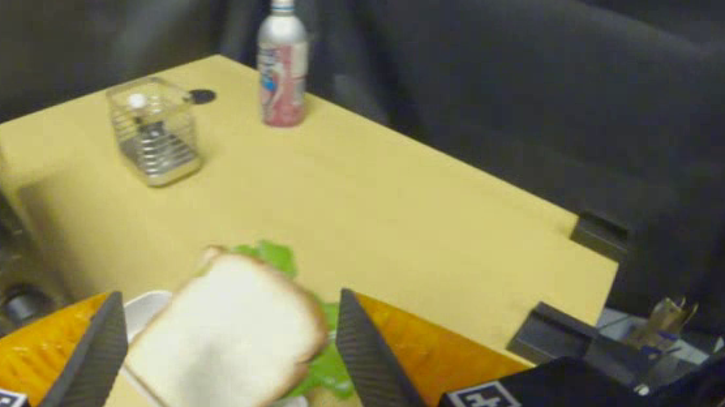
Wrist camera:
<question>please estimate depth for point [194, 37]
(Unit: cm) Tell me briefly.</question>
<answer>The range from the camera to point [194, 37] is 73.1 cm.</answer>
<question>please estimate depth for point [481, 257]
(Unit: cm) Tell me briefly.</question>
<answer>The range from the camera to point [481, 257] is 41.0 cm.</answer>
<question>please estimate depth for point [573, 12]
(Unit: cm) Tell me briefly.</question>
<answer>The range from the camera to point [573, 12] is 68.9 cm.</answer>
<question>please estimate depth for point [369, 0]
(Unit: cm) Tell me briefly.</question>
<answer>The range from the camera to point [369, 0] is 89.3 cm.</answer>
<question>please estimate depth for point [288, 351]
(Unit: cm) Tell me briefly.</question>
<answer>The range from the camera to point [288, 351] is 20.1 cm.</answer>
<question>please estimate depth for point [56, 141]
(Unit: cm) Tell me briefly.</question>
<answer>The range from the camera to point [56, 141] is 47.0 cm.</answer>
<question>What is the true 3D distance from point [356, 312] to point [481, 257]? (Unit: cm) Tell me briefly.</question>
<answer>The estimated distance from point [481, 257] to point [356, 312] is 29.6 cm.</answer>
